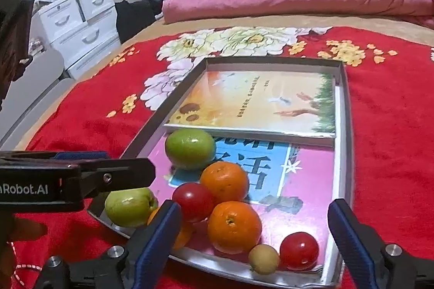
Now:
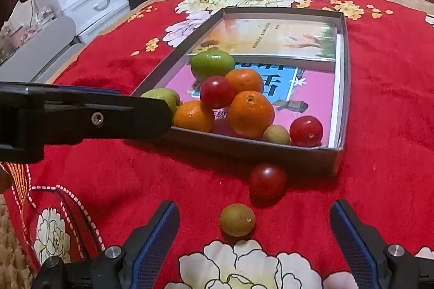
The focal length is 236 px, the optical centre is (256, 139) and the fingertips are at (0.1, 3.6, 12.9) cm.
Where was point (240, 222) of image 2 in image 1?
out of view
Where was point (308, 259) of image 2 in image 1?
out of view
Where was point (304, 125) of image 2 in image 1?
[297, 249]
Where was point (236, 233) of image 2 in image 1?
out of view
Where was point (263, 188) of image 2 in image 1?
out of view
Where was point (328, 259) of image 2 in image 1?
out of view
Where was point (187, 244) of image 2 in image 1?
out of view
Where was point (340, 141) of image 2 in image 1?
[337, 275]
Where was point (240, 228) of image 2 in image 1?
out of view
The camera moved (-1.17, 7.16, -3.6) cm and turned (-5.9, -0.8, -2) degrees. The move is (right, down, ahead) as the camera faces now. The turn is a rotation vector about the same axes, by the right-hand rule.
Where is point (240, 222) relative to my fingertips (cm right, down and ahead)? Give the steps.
Same point in image 1: out of view, so can't triangulate
Estimated depth ≈ 16.0 cm
Right of the camera ≈ -1.1 cm
Down from the camera ≈ 5.9 cm
Offset = (right, down, depth) − fingertips = (-1.1, 5.9, 16.0) − (0.1, 3.6, 12.9) = (-1.2, 2.3, 3.1) cm
Would closing now pinch that exact spot? no
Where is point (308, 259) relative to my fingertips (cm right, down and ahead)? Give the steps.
Same point in image 1: out of view, so can't triangulate
Estimated depth ≈ 14.4 cm
Right of the camera ≈ 3.6 cm
Down from the camera ≈ 8.2 cm
Offset = (right, down, depth) − fingertips = (3.6, 8.2, 14.4) − (0.1, 3.6, 12.9) = (3.5, 4.6, 1.5) cm
Would closing now pinch that exact spot? no
